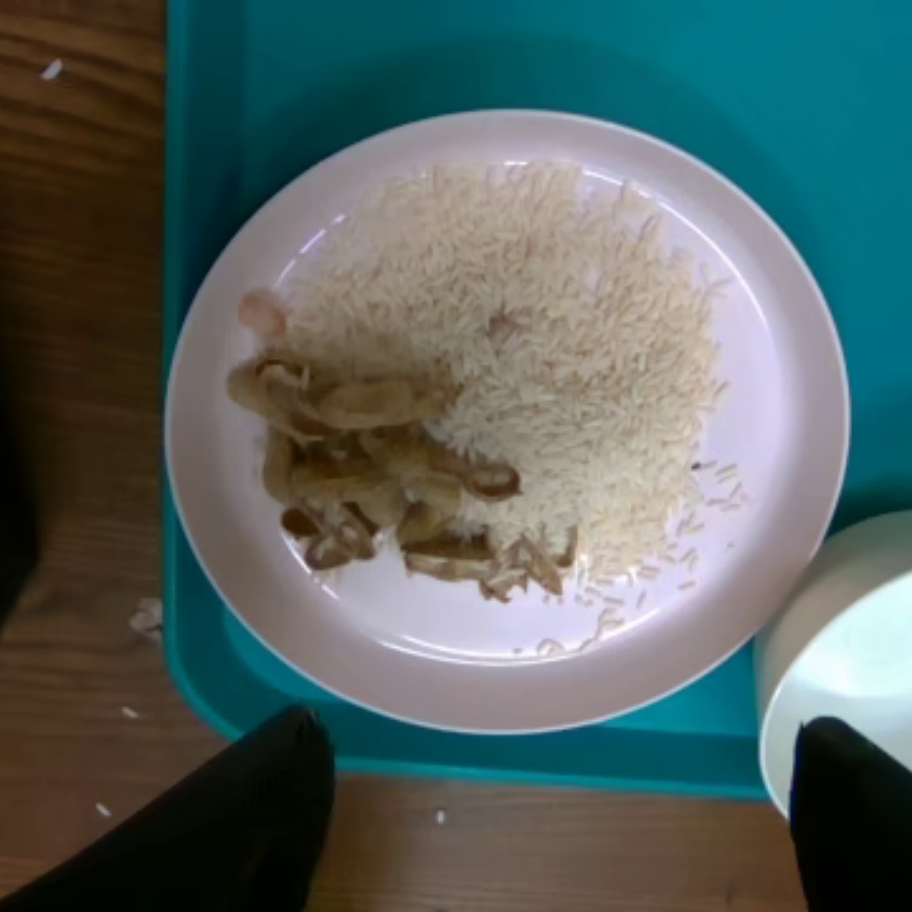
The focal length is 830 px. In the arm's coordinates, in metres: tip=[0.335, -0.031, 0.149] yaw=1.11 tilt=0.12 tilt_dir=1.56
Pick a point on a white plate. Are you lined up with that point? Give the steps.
White plate: pixel (464, 662)
Where the gripper would land: (509, 386)
Offset right in the picture ≈ -0.015 m
Offset up in the picture ≈ -0.097 m
Picture right, in the arm's axes = (cos(yaw), sin(yaw)) = (cos(1.11), sin(1.11)) = (0.445, 0.896)
Picture up, in the arm's axes = (-sin(yaw), cos(yaw)) = (-0.896, 0.445)
Move = offset right × picture right + offset up × picture up = -0.015 × (0.445, 0.896) + (-0.097) × (-0.896, 0.445) = (0.080, -0.057) m
Target = tip + move = (0.335, -0.031) + (0.080, -0.057) = (0.415, -0.088) m
Distance to move = √(0.080² + (-0.057)²) = 0.098 m
Lined up (within 0.02 m)? 0.098 ≥ 0.02, so no
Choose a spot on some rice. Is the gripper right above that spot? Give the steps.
Rice: pixel (497, 282)
Where the gripper would land: (509, 386)
Offset right in the picture ≈ -0.002 m
Offset up in the picture ≈ 0.027 m
Picture right, in the arm's axes = (cos(yaw), sin(yaw)) = (cos(1.11), sin(1.11)) = (0.445, 0.896)
Picture up, in the arm's axes = (-sin(yaw), cos(yaw)) = (-0.896, 0.445)
Move = offset right × picture right + offset up × picture up = -0.002 × (0.445, 0.896) + 0.027 × (-0.896, 0.445) = (-0.025, 0.010) m
Target = tip + move = (0.335, -0.031) + (-0.025, 0.010) = (0.310, -0.021) m
Distance to move = √((-0.025)² + 0.010²) = 0.027 m
Lined up (within 0.02 m)? 0.027 ≥ 0.02, so no
